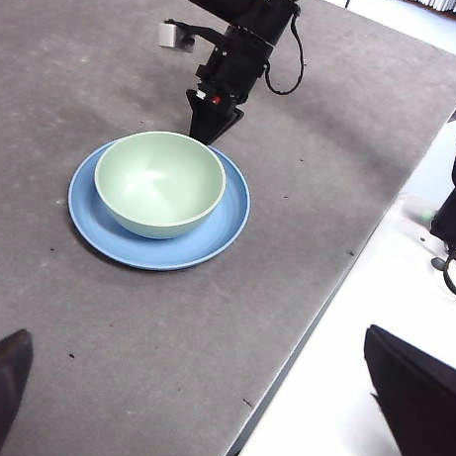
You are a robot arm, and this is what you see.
Which side should I shove the bowl at (158, 179) from, right or left, so it slides out of the frame across the closer side edge?
Right.
Where would you grab the bowl at (158, 179), its left or right side, to pull it out toward the nearest side edge of the image?
Left.
